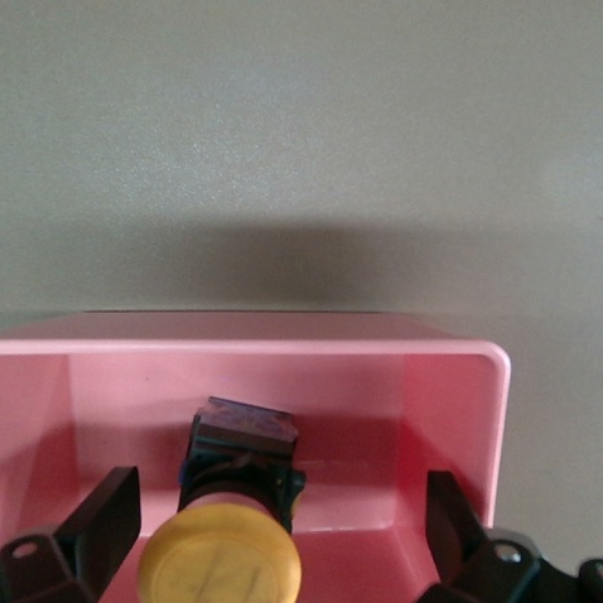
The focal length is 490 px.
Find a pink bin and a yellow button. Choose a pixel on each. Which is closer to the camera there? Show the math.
Pink bin: pixel (27, 413), depth ≈ 15.4 cm
Yellow button: pixel (222, 554), depth ≈ 11.2 cm
Depths: 11.2 < 15.4
Answer: yellow button
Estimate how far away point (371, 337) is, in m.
0.13
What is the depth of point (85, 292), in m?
0.18
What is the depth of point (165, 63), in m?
0.17
